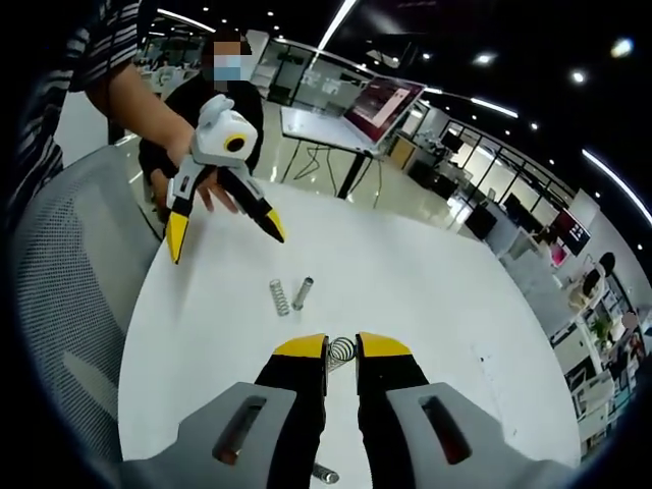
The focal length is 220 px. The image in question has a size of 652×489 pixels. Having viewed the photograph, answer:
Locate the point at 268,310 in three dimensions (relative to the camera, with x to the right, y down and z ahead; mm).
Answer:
(-87, 90, 266)

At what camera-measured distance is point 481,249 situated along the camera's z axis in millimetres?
828

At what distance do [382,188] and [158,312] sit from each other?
341.8cm

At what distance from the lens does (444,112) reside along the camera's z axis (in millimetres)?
4768

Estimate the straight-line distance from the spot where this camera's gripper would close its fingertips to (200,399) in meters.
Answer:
0.17

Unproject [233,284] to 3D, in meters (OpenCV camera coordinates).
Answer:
(-0.139, 0.059, 0.271)

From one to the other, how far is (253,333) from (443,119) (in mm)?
6624

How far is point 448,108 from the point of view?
4.61 m

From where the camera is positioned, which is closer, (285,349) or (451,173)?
(285,349)

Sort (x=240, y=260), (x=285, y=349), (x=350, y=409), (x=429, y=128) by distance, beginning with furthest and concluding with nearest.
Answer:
1. (x=429, y=128)
2. (x=240, y=260)
3. (x=350, y=409)
4. (x=285, y=349)

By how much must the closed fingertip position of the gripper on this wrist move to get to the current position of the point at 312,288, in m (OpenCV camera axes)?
(-0.039, 0.010, 0.199)

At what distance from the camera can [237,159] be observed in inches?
9.57

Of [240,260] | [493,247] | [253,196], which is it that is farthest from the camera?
[493,247]

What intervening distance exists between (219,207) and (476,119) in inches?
249.95

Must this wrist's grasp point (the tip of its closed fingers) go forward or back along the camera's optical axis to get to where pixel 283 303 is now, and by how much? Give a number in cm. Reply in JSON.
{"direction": "forward", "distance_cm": 15.3}

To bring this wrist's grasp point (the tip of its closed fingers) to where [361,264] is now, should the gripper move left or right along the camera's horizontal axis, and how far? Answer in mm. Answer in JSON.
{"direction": "right", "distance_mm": 47}

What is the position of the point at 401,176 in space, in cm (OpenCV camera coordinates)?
(145.7, -141.8, 439.4)

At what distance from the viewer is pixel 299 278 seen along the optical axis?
1.078 feet

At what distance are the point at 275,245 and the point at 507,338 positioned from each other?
2.084 feet

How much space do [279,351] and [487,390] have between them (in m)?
0.43

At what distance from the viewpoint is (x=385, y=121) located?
20.53 inches

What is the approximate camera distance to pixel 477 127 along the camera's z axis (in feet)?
14.27

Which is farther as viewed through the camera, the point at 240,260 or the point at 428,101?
the point at 428,101

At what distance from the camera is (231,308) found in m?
0.24

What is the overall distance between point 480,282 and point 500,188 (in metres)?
5.04

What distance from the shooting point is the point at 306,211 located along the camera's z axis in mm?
482

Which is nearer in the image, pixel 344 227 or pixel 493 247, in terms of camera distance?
pixel 344 227
